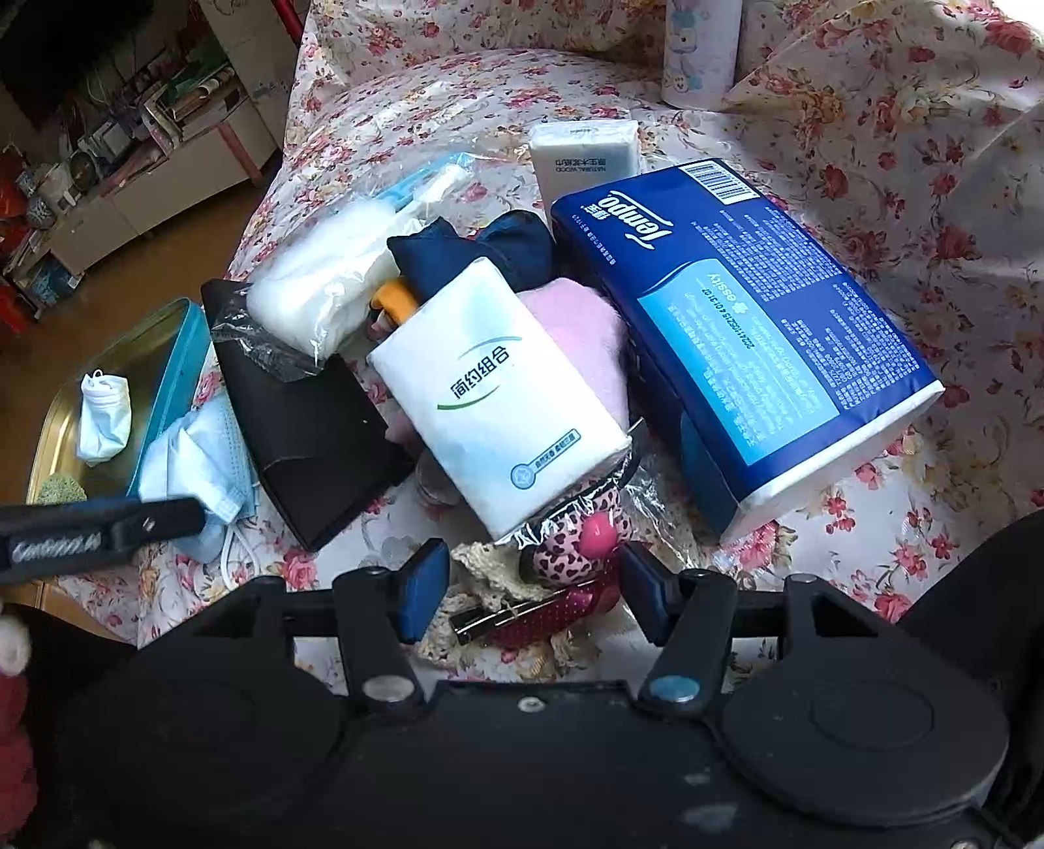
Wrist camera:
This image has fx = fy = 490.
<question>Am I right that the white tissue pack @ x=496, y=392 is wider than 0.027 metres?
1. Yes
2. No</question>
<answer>1</answer>
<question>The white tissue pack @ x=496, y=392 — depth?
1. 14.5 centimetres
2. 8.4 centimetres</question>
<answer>1</answer>
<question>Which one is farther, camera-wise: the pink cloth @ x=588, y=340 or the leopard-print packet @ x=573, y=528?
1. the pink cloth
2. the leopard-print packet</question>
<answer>1</answer>
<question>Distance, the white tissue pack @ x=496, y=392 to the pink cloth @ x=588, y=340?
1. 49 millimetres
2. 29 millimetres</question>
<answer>1</answer>
